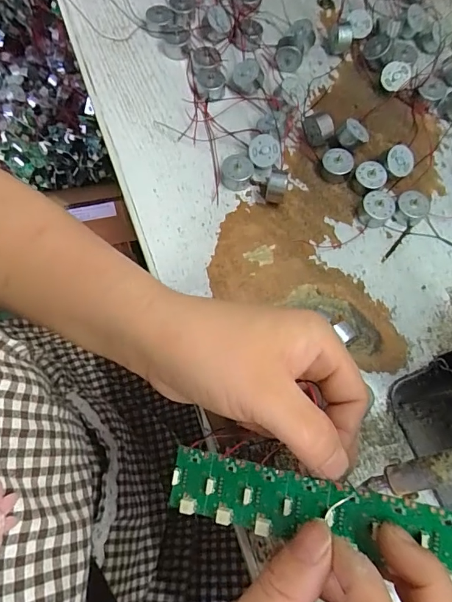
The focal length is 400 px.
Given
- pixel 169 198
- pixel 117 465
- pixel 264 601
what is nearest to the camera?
pixel 264 601

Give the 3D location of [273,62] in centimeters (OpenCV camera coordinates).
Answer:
(4.1, -20.3, 34.4)

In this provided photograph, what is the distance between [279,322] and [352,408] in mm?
54

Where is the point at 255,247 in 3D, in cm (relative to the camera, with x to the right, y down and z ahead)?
(2.1, -3.9, 29.4)

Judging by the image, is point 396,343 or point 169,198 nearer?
point 396,343

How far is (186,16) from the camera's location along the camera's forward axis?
0.357 metres

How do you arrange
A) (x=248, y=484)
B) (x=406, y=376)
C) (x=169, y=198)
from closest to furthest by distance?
1. (x=248, y=484)
2. (x=406, y=376)
3. (x=169, y=198)

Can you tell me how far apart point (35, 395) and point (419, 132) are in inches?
13.57

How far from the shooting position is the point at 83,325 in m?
0.212

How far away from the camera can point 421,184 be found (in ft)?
1.033

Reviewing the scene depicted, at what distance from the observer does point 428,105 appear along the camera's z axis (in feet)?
1.105

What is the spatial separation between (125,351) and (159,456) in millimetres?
283

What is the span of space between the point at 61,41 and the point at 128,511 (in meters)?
0.644

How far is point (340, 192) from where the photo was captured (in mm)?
311

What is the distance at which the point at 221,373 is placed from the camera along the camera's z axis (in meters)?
0.169

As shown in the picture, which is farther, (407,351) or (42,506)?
(407,351)

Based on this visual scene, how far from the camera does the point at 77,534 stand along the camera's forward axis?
0.705 ft

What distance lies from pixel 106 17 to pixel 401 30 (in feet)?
0.870

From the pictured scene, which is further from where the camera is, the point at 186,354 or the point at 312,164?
the point at 312,164

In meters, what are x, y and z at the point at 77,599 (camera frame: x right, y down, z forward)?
(-0.076, 0.152, 0.206)

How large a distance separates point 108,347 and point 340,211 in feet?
0.656

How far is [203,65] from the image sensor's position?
334 mm

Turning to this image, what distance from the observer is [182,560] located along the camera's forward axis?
0.384 metres
